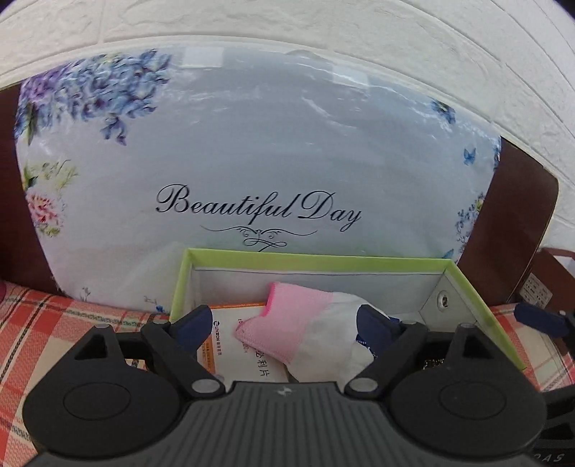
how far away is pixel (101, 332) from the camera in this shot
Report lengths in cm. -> 7.9
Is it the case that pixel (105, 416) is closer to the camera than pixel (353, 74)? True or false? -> true
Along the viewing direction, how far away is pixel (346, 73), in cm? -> 16.5
